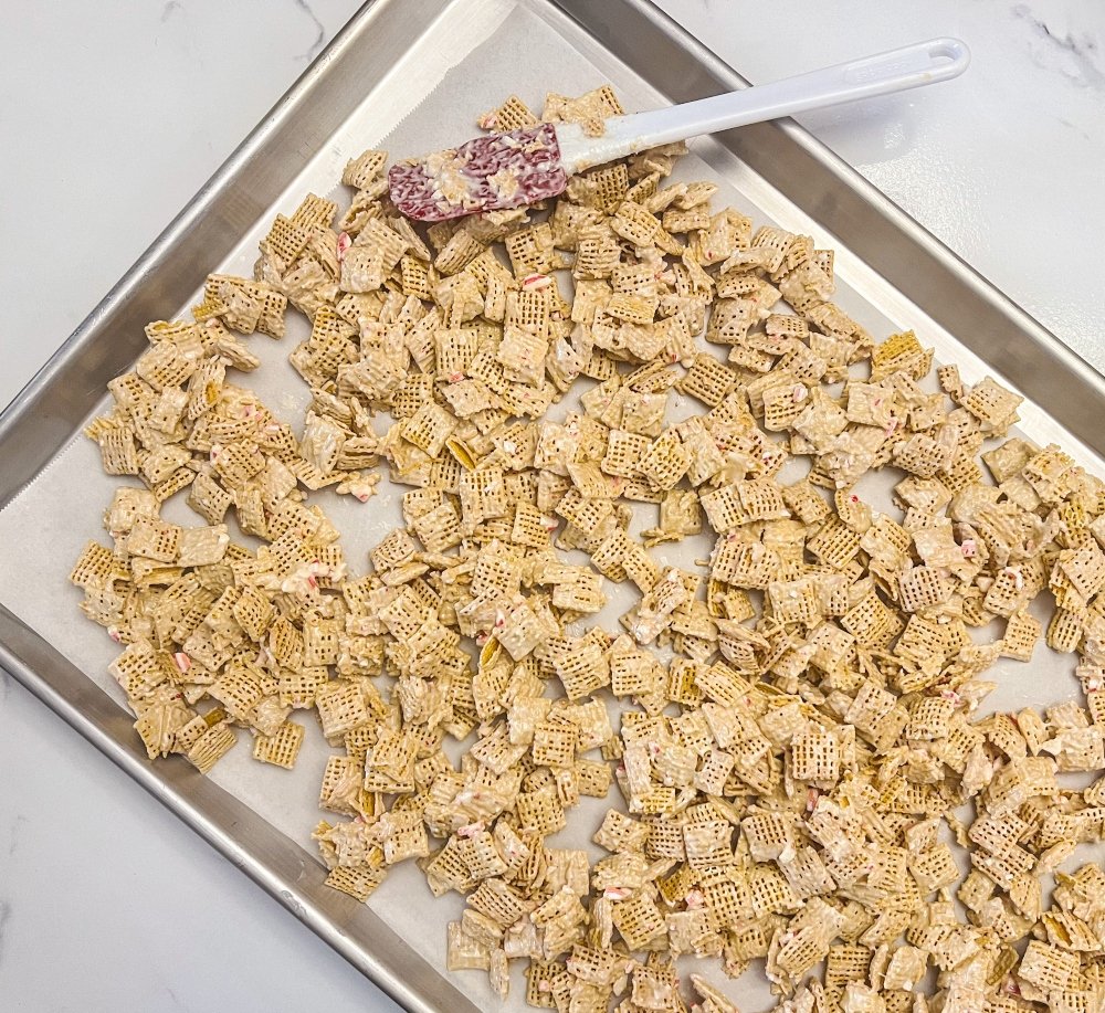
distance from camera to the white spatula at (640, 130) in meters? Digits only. 0.616
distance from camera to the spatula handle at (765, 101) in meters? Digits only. 0.613
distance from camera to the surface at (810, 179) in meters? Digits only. 0.638
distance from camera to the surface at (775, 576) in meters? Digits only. 0.612
